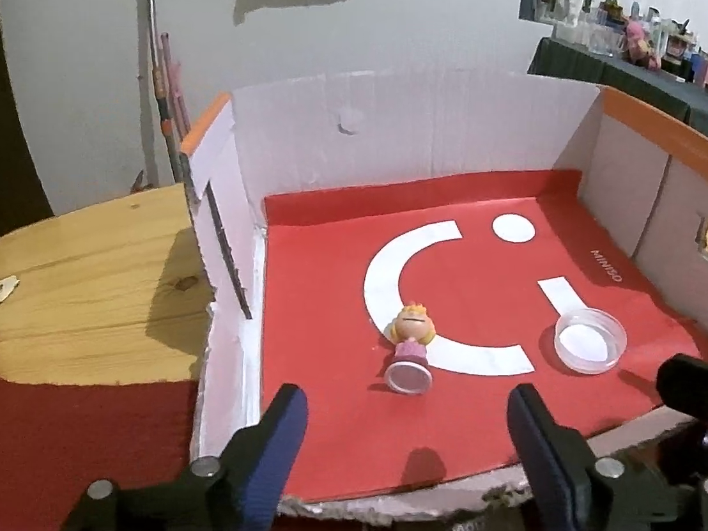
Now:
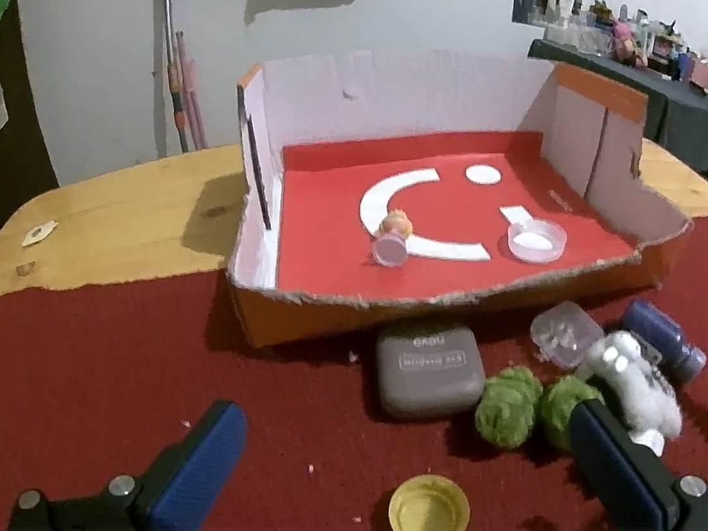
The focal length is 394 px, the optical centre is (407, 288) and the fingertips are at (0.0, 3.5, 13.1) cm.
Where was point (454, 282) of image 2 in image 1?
[492, 415]
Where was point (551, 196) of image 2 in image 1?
[595, 260]
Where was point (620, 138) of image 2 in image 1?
[685, 196]
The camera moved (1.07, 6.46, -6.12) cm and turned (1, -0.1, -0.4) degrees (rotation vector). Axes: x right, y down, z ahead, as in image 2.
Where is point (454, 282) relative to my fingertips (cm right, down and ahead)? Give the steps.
Same point in image 1: (492, 415)
Lens distortion: small
Without the rotation = (492, 415) rotated by (-1, 0.1, 0.4) degrees = (492, 423)
Parallax in y = 423 - 282 = 141 px
Pixels from centre = 423 - 288 = 135 px
Depth = (focal length × move down - pixels from centre × move ahead) / parallax = (394 × 6.46 - 135 × (-6.12)) / 141 = (2545.24 - (-826.2)) / 141 = 3371.44 / 141 = 23.9 cm
Right of the camera = (x - centre x) × depth / focal length = (454 - 407) × 23.9 / 394 = 2.9 cm
Down from the camera = (y - centre y) × depth / focal length = (282 - 288) × 23.9 / 394 = -0.4 cm
From the fingertips = (right, down, depth) - fingertips = (2.9, -0.4, 23.9) - (0.0, 3.5, 13.1) = (2.9, -3.9, 10.8) cm
If I closed now, would that point be between the fingertips? no
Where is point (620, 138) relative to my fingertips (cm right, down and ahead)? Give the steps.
Same point in image 1: (685, 196)
Lens distortion: too large to triangulate
Estimated depth ≈ 26.4 cm
Right of the camera ≈ 17.0 cm
Down from the camera ≈ -12.0 cm
From the fingertips = (right, down, depth) - fingertips = (17.0, -12.0, 26.4) - (0.0, 3.5, 13.1) = (17.0, -15.5, 13.3) cm
If I closed now, would that point be between the fingertips? no
